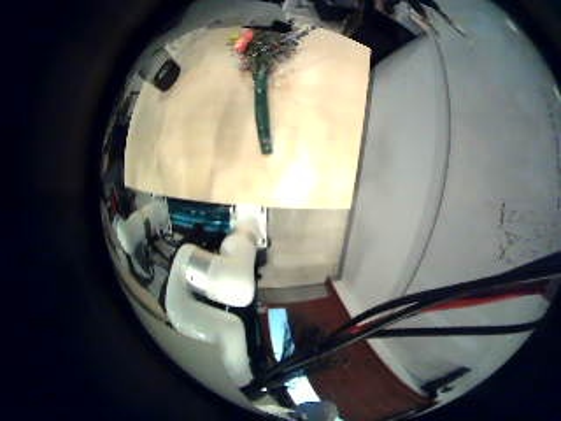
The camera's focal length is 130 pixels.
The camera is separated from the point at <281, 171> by 40.2 cm.
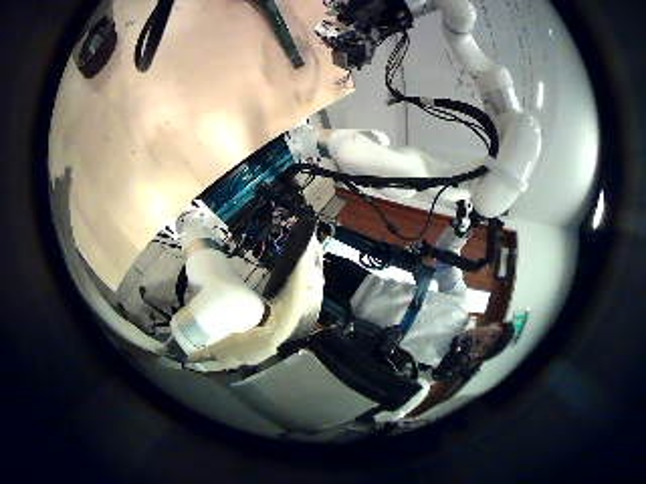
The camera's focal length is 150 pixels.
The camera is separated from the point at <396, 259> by 54.5 cm.
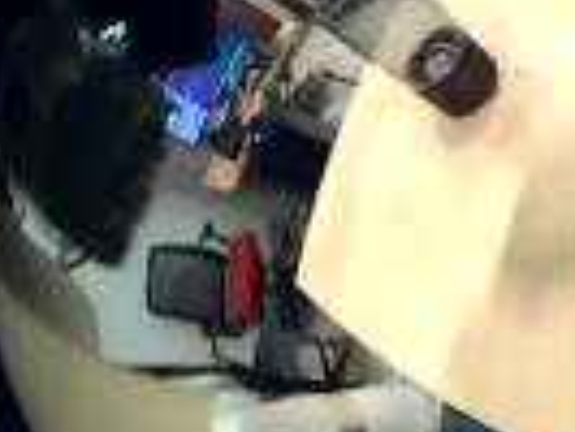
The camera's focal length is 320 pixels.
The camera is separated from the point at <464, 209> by 39.9 cm.
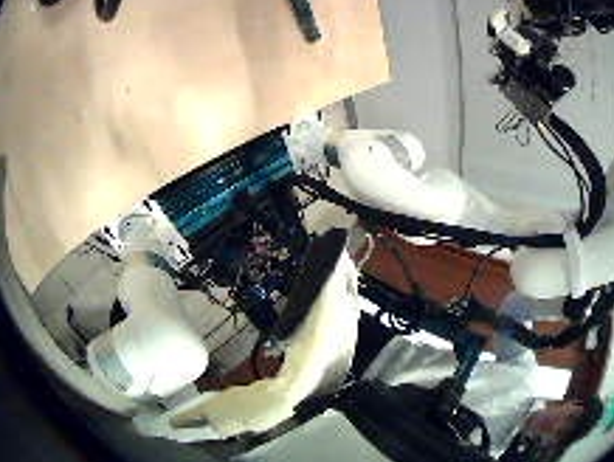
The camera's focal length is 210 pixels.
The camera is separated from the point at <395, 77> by 90.0 cm.
